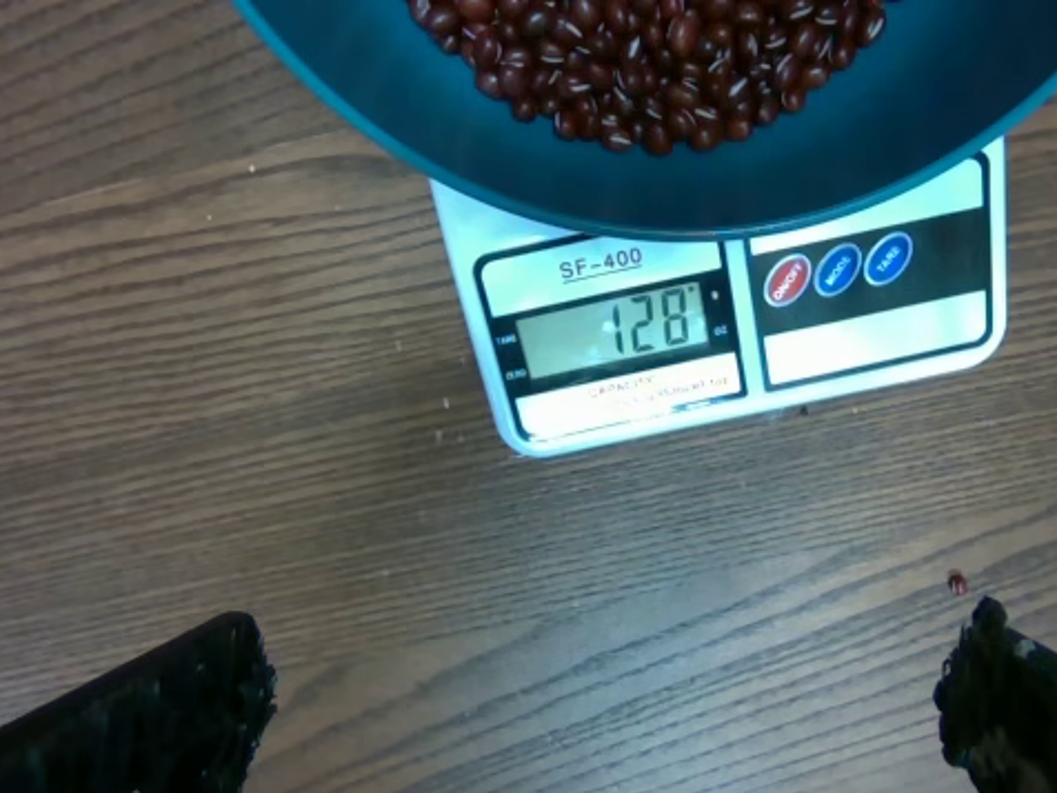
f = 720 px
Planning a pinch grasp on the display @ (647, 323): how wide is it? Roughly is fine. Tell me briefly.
Around 17 millimetres across.
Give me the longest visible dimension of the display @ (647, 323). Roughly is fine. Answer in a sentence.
I'd guess 52 millimetres.
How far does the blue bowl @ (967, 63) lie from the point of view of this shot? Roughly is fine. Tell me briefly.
Roughly 138 millimetres.
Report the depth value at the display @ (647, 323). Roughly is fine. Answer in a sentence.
It's roughly 205 millimetres from the lens.
